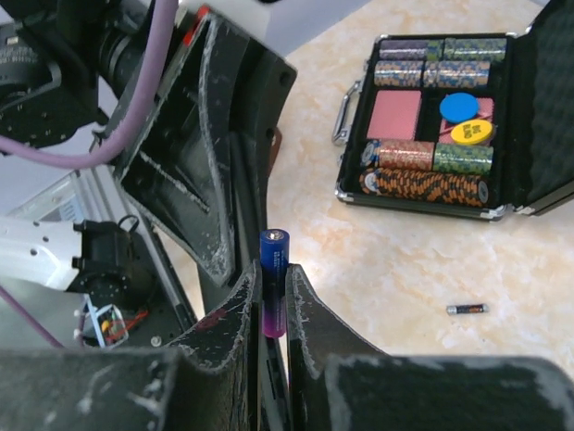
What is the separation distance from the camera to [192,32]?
18.5cm

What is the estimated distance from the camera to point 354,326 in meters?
0.482

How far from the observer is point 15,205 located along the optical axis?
72.8cm

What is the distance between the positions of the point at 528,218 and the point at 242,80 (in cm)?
42.3

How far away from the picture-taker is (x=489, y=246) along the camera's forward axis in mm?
482

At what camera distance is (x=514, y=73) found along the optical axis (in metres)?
0.539

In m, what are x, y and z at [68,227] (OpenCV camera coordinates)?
(-0.249, 0.014, 0.452)

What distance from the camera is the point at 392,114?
583 millimetres

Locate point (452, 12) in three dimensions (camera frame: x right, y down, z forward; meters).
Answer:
(0.281, -0.345, 0.676)

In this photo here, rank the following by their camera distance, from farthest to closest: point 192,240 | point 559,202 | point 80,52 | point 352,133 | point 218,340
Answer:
point 352,133
point 559,202
point 80,52
point 192,240
point 218,340

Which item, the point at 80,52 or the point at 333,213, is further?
the point at 333,213

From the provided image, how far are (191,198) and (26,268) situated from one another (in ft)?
1.062

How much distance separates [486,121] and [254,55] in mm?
416

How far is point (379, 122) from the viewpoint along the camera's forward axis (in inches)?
22.96

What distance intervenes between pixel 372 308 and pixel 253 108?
1.128 feet

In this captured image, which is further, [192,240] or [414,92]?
[414,92]

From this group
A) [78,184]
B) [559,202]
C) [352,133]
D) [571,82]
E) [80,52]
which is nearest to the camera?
[80,52]

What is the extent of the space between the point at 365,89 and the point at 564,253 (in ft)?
1.109

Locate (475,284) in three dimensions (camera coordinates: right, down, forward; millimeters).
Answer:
(221, 80, 467)

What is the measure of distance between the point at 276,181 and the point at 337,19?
1.298ft

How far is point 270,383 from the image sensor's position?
0.564 ft

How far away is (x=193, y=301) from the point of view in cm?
55.7

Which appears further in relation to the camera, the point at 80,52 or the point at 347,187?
the point at 347,187
